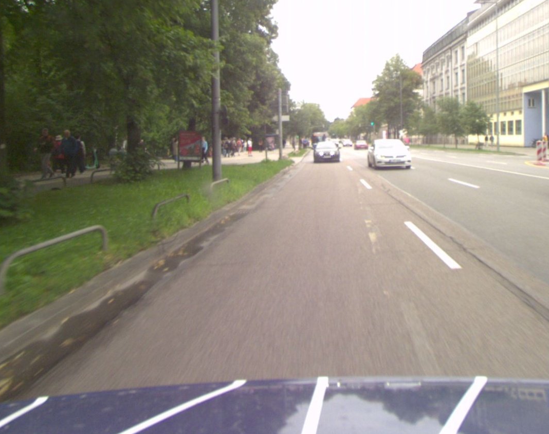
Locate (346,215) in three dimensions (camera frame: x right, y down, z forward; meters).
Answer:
(1.64, -0.05, 10.28)

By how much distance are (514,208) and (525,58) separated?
174 feet

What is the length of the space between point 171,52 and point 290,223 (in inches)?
159

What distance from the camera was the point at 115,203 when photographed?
37.3 ft

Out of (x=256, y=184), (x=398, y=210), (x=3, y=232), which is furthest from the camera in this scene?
(x=256, y=184)

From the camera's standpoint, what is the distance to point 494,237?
751cm

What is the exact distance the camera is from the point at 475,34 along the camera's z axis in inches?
2798

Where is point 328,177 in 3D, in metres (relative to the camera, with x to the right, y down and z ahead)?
(2.43, -1.77, 20.28)

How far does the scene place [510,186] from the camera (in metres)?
14.4

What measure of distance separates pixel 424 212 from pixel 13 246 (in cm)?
759

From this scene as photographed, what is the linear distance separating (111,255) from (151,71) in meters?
3.50

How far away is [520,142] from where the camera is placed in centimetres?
5621

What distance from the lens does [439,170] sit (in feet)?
71.7

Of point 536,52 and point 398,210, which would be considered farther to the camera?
point 536,52

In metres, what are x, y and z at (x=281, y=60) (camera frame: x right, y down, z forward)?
(1.35, -26.15, 75.48)

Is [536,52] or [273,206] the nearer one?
[273,206]

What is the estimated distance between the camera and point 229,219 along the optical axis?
10368 millimetres

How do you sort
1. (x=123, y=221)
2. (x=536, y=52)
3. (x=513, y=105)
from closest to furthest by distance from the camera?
(x=123, y=221)
(x=536, y=52)
(x=513, y=105)

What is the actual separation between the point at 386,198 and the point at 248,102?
28.7 feet

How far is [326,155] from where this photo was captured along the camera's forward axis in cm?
3017

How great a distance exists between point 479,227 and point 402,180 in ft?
31.6

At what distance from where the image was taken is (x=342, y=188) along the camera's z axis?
15.9 metres
